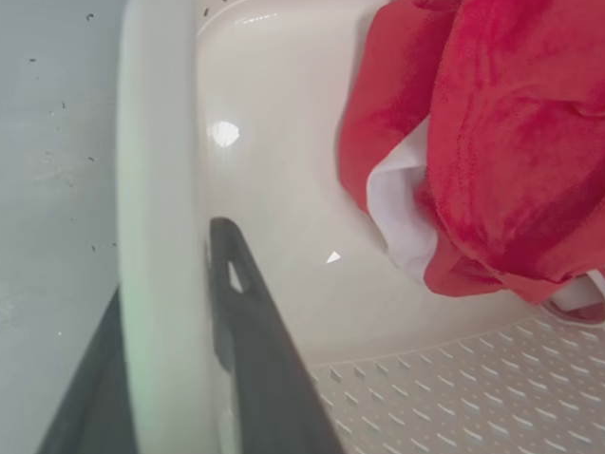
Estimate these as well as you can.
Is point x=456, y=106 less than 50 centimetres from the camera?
Yes.
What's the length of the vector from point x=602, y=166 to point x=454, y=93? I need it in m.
0.073 metres.
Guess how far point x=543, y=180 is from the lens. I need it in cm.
24.0 centimetres.
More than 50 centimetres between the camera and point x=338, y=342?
No.
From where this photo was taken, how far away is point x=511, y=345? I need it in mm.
312 millimetres.
